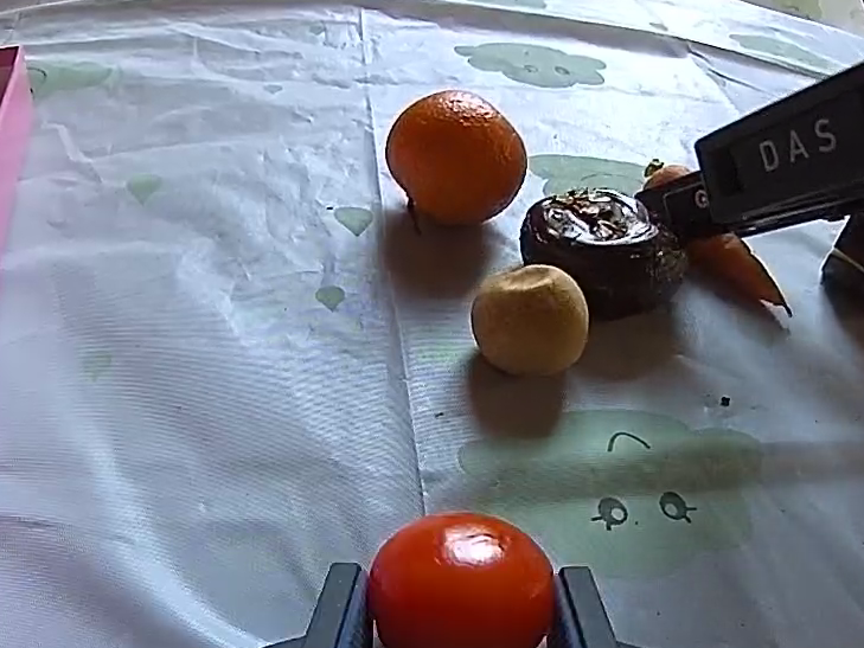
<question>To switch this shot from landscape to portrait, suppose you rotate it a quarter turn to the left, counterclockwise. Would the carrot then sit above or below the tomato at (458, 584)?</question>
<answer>above</answer>
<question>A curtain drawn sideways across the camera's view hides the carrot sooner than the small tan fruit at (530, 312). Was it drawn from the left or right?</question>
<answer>right</answer>
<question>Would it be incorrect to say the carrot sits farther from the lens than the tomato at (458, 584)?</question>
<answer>no</answer>
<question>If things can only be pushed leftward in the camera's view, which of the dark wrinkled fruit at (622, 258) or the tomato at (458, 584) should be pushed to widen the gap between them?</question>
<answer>the tomato</answer>
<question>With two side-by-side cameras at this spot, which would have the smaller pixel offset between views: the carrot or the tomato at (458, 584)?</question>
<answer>the carrot</answer>
